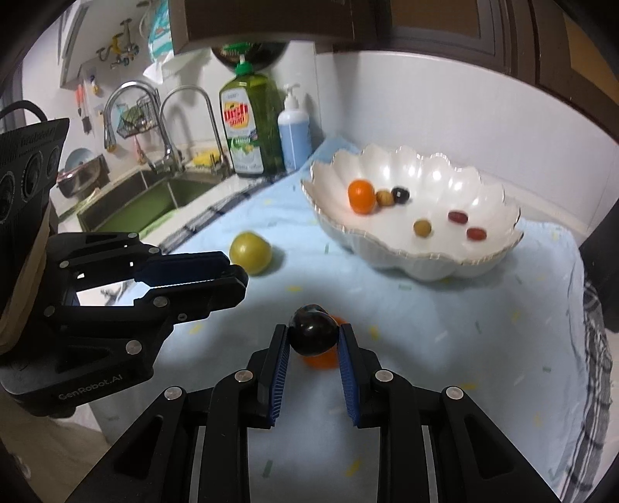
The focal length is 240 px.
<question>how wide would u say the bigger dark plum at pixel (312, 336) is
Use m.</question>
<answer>0.026 meters</answer>
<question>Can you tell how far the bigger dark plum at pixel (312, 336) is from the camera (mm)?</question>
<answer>109 millimeters</answer>
